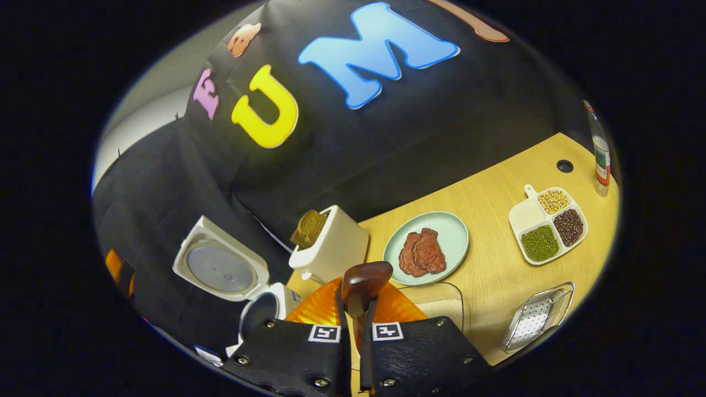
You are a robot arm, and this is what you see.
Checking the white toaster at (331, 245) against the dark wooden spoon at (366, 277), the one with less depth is the dark wooden spoon.
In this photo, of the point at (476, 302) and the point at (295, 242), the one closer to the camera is the point at (476, 302).
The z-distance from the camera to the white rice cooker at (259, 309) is 290 mm.
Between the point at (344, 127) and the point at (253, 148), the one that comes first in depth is the point at (344, 127).
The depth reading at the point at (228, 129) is 527 mm.
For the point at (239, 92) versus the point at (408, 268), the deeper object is the point at (239, 92).
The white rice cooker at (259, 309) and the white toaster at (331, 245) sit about 253 mm from each other.
